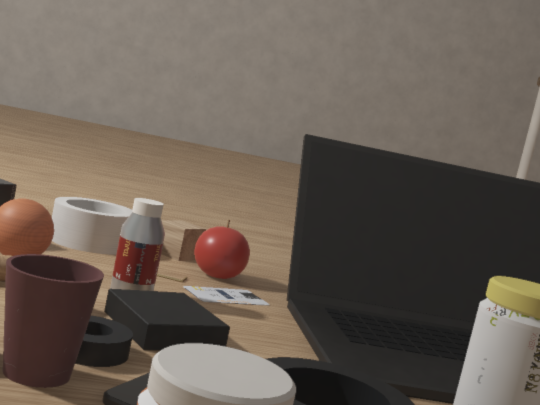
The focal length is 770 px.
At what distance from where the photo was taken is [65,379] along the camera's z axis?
0.525 metres

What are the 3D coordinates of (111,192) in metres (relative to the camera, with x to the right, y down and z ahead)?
(-0.296, -0.019, 1.419)

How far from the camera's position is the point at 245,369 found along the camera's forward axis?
33.4 centimetres

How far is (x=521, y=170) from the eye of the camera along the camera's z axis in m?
2.215

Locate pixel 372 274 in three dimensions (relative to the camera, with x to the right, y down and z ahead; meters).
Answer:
(0.119, 0.084, 0.896)

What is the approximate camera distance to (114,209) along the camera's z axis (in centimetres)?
99.9

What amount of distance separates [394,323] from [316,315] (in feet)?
0.315

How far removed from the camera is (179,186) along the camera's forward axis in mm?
1717

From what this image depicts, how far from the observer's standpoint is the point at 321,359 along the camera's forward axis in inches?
27.20

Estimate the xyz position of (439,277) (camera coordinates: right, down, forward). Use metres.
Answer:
(0.201, 0.089, 0.915)

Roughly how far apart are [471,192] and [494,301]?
45.4 cm

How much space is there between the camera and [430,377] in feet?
2.252

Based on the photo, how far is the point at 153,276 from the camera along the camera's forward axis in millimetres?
778

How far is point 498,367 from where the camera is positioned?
52.0 cm
